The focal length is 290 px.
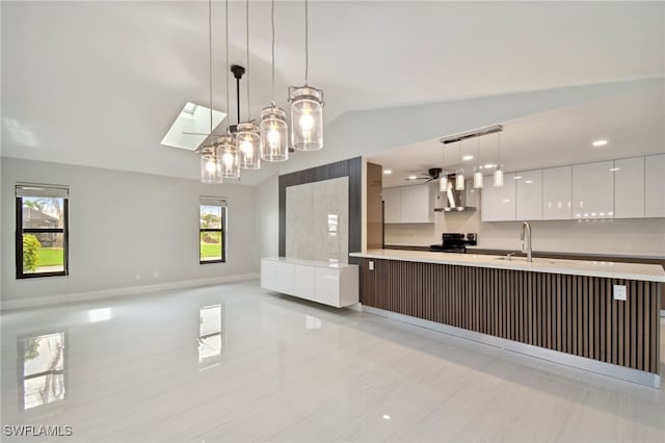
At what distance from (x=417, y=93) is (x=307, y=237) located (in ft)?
11.0

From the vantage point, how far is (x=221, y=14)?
2.66 metres

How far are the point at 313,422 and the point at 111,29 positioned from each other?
4.19 m

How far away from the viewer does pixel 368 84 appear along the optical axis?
143 inches

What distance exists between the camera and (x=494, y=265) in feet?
10.7

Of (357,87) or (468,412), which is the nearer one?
(468,412)

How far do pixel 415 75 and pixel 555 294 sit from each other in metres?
2.68

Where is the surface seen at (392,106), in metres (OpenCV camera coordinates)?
(0.88, -1.70, 4.28)

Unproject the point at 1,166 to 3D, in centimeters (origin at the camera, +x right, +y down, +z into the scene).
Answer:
(-569, -94, 497)

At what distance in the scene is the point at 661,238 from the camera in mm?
4383

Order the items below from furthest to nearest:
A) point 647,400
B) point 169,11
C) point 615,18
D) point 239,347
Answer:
point 239,347 > point 169,11 > point 647,400 > point 615,18

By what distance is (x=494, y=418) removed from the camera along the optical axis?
6.67 feet

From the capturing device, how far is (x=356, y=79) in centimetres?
353

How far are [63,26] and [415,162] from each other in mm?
4855

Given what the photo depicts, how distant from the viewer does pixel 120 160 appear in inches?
227

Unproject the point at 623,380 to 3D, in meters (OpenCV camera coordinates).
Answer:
(2.59, 1.41, 2.57)

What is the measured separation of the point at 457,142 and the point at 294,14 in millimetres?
2639

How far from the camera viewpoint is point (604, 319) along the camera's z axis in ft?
8.68

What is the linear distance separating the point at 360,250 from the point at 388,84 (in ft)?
8.33

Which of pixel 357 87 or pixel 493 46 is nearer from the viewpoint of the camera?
pixel 493 46

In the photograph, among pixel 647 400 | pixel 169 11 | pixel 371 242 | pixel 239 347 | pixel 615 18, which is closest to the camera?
pixel 615 18

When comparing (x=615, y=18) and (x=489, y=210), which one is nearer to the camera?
(x=615, y=18)

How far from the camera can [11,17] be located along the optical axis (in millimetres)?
2795
